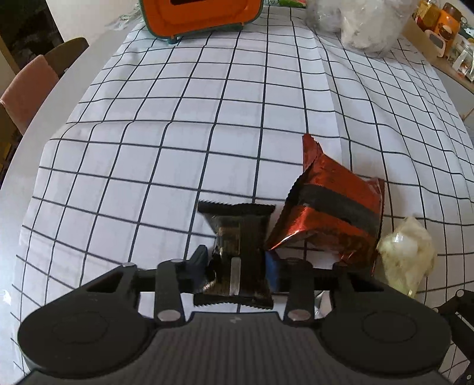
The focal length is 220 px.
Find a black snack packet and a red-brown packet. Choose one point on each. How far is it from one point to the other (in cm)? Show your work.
Black snack packet: pixel (236, 269), depth ≈ 12.4 cm
Red-brown packet: pixel (333, 209), depth ≈ 12.7 cm
Gap across the image ≈ 6.9 cm
Depth gap = 12.7 − 12.4 = 0.3 cm
Distance = √(gap across the image² + depth gap²) = √(6.9² + 0.3²) = 6.9 cm
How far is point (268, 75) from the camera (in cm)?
24.8
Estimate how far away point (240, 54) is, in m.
0.266
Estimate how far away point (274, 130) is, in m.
0.212
